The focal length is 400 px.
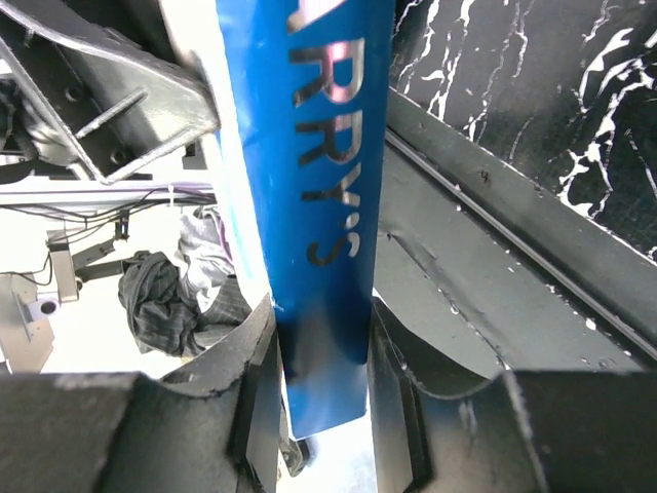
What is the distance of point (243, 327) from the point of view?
0.107 meters

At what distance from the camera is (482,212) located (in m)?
0.278

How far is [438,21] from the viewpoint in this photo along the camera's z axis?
0.289 metres

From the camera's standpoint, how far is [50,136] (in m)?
0.234

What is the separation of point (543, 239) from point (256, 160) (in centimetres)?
21.3

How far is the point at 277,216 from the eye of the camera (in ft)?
0.307

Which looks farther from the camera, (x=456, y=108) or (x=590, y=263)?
(x=456, y=108)

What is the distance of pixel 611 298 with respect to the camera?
8.28 inches

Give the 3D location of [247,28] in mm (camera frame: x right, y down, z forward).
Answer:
(-15, -39, 71)

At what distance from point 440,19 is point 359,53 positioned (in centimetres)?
25.9

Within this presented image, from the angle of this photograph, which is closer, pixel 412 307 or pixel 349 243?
pixel 349 243

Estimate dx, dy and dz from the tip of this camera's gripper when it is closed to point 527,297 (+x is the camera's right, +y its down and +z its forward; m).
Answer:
(0.122, 0.009, 0.098)

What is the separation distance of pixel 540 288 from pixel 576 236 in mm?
36

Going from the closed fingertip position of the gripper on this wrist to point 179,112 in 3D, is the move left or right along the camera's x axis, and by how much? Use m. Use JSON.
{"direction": "left", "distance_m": 0.053}

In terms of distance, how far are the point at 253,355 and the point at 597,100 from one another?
217 millimetres

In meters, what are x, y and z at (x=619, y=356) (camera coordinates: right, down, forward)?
(0.148, 0.055, 0.204)

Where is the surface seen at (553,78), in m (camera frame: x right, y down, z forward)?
(0.123, -0.096, 0.222)

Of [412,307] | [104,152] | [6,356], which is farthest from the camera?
[6,356]

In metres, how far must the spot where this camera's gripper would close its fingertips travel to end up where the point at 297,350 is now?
0.033

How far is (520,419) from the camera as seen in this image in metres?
0.032

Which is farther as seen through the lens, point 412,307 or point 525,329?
point 412,307

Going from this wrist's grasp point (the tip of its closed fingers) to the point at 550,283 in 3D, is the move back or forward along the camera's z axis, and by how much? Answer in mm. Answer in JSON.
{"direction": "forward", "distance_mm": 86}

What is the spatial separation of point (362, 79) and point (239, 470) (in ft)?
0.245

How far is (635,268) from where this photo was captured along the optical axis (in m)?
0.198

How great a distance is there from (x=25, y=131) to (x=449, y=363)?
0.923 ft

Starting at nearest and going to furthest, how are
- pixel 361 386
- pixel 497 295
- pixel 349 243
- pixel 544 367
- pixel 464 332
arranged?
pixel 349 243 → pixel 361 386 → pixel 544 367 → pixel 497 295 → pixel 464 332

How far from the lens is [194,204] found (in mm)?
741
